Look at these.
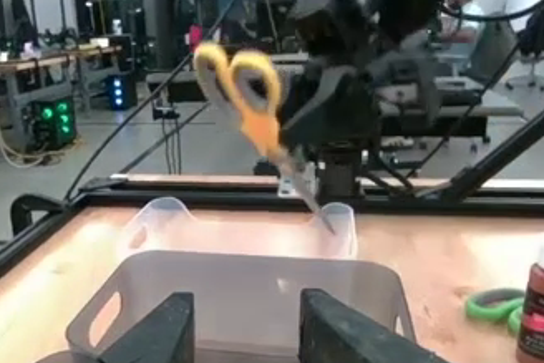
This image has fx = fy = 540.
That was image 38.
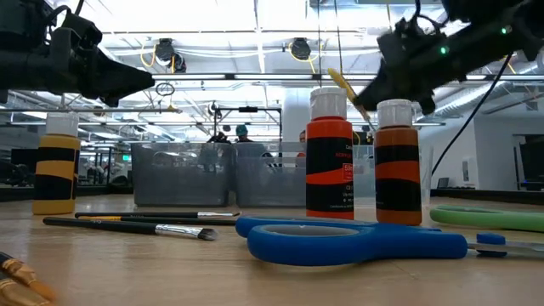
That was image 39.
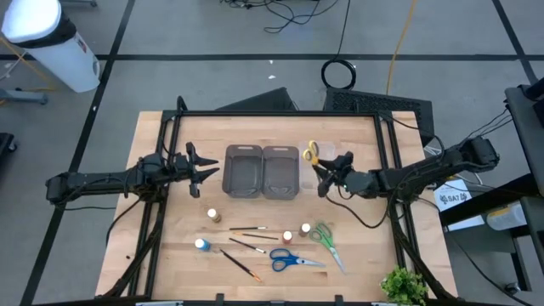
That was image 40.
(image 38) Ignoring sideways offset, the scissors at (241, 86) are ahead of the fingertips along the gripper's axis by 30 centimetres.
